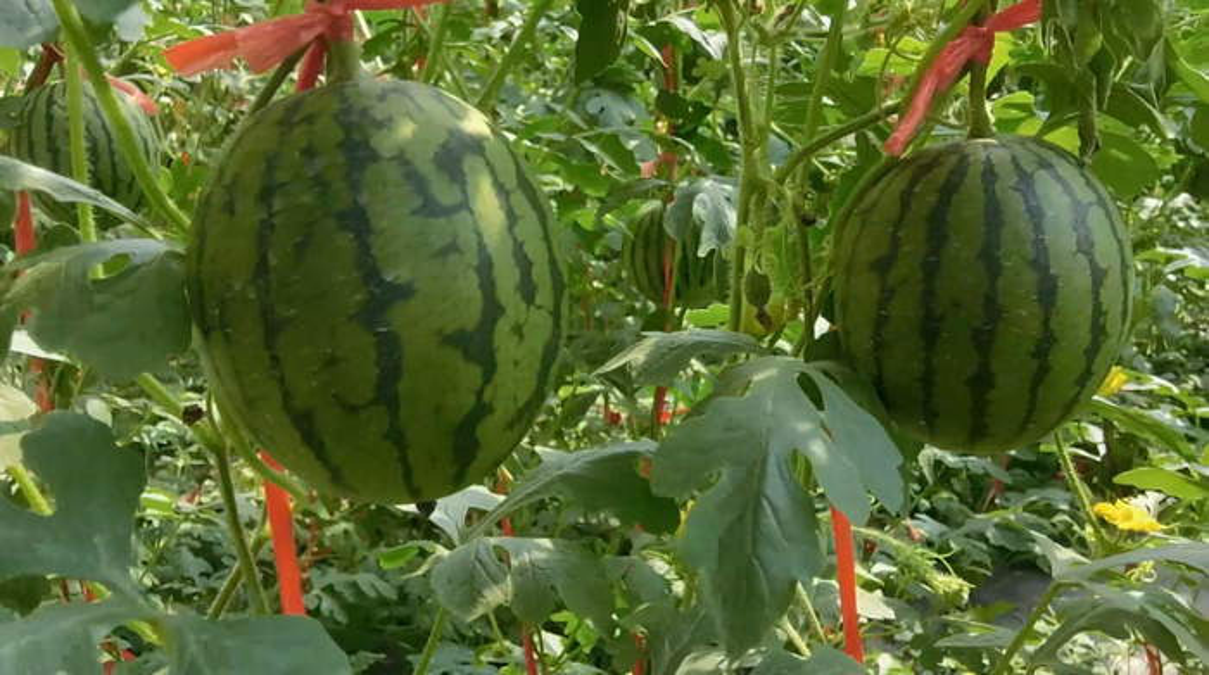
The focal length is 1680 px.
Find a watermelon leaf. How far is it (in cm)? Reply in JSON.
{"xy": [765, 485], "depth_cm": 78.6}
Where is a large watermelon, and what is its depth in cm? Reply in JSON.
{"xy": [377, 289], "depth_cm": 75.2}
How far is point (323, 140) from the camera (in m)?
0.77
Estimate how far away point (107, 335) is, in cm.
79.1
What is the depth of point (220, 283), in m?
0.77
